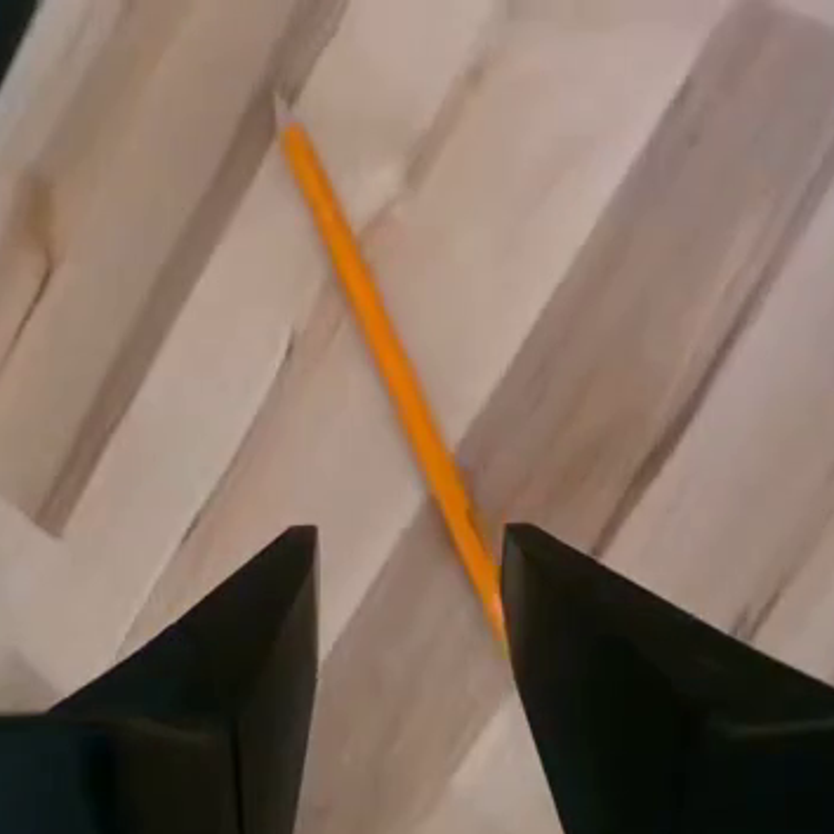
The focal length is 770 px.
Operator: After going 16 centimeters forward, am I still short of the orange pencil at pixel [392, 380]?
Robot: Nope
